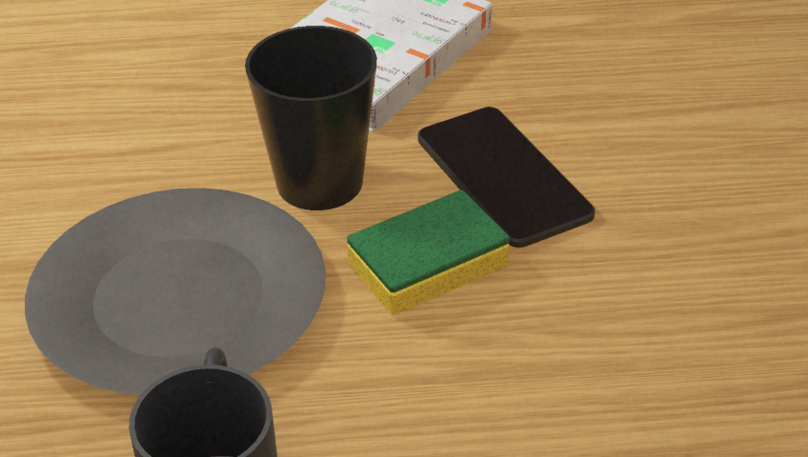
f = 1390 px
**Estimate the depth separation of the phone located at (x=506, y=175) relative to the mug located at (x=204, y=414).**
21.3 cm behind.

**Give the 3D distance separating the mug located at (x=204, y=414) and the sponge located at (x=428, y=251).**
Around 20.3 cm.

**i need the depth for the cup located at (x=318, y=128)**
It's about 93.8 cm away.

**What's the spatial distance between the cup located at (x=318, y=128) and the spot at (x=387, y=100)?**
My estimate is 14.0 cm.

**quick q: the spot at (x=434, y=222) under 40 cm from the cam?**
no

